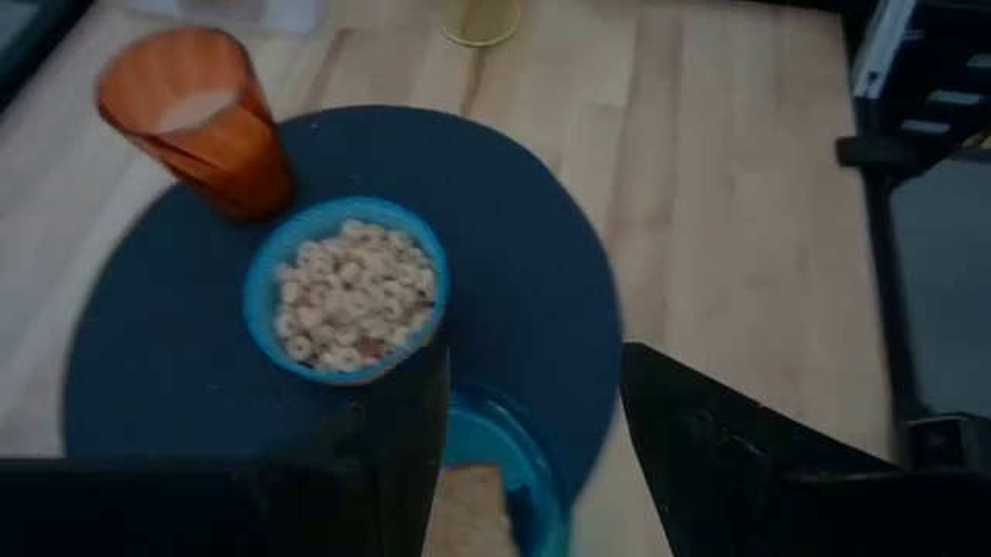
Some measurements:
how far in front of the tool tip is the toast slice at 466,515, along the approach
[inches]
5.1
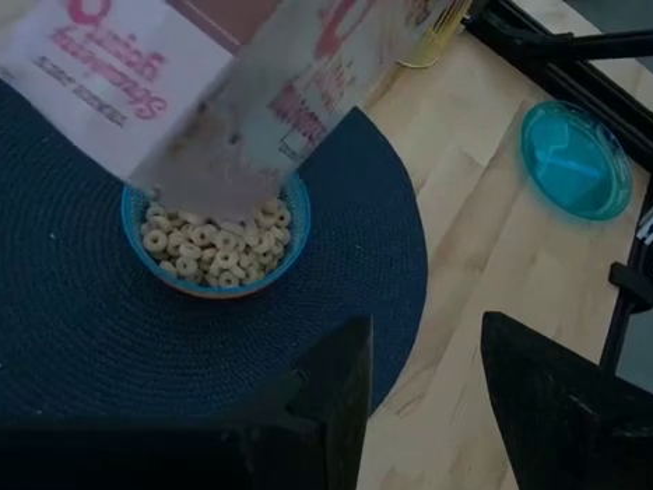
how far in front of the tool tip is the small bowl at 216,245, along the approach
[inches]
7.3
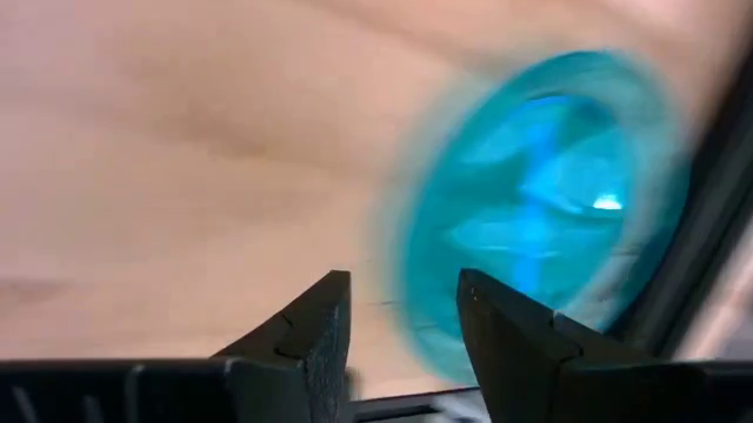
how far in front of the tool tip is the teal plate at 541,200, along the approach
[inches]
2.8
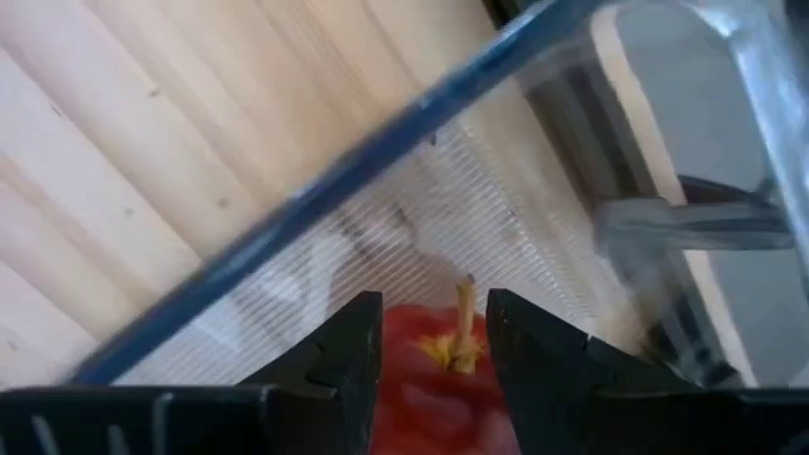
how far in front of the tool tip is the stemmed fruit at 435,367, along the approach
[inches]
0.6
